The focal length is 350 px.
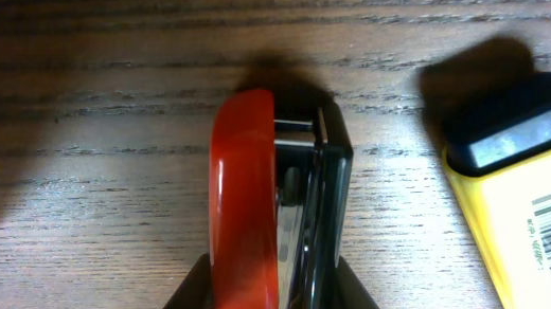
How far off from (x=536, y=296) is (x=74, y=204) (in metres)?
0.114

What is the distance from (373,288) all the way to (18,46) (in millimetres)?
108

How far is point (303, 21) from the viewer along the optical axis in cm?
6.1

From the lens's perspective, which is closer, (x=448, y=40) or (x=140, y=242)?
(x=448, y=40)

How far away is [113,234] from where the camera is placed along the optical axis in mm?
94

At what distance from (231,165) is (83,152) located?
44mm

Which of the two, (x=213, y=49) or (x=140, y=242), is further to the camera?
(x=140, y=242)

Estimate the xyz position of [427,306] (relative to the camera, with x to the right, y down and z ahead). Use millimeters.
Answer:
(48, 48, 111)

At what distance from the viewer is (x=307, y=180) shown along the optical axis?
0.205ft

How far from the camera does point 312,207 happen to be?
0.063 meters

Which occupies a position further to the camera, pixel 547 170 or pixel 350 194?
pixel 350 194

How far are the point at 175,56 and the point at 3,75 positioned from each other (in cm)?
3.5

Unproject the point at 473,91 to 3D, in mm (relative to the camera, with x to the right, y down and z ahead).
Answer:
(39, -12, 67)

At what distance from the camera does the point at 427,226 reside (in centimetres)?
9.0

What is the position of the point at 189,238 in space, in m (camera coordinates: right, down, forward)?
(-0.024, 0.023, 0.094)

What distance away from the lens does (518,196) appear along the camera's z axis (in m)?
0.064

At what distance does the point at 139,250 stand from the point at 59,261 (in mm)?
26

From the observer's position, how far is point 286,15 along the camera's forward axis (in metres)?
0.060

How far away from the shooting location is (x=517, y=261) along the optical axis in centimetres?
7.4

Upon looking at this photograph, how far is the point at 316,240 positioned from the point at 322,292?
12 millimetres

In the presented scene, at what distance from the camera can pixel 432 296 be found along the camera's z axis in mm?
108
